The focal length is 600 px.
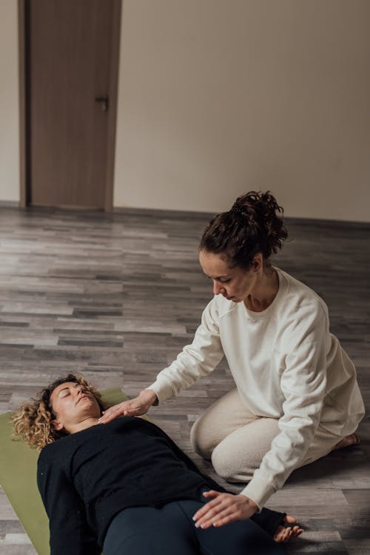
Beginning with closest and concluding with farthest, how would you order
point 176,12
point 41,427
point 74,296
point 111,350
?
1. point 41,427
2. point 111,350
3. point 74,296
4. point 176,12

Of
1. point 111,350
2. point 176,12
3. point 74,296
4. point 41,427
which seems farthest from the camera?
point 176,12

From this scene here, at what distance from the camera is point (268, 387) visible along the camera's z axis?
1846mm

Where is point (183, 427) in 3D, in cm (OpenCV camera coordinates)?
(-1, 55, 221)

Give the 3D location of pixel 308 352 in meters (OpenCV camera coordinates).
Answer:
(0.33, 0.20, 1.60)

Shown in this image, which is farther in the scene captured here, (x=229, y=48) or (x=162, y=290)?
(x=229, y=48)

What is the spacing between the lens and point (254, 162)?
5.16m

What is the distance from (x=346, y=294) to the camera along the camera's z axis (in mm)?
3691

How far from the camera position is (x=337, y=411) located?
1963 mm

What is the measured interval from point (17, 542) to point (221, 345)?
0.83 metres

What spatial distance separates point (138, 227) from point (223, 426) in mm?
3018

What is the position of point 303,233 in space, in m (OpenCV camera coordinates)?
(0.99, -0.37, 5.00)

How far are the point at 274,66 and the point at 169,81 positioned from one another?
0.87 metres

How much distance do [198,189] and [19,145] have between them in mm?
1541

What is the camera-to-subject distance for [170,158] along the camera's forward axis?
5.08 meters

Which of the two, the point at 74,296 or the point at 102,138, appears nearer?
the point at 74,296

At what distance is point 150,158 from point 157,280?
1.73 m

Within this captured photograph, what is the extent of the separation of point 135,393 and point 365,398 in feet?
3.16

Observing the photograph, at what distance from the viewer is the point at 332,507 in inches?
73.0

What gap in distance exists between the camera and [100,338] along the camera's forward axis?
283 centimetres

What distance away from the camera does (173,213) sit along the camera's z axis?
5234 mm

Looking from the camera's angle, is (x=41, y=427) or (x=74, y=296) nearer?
(x=41, y=427)

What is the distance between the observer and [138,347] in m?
2.78
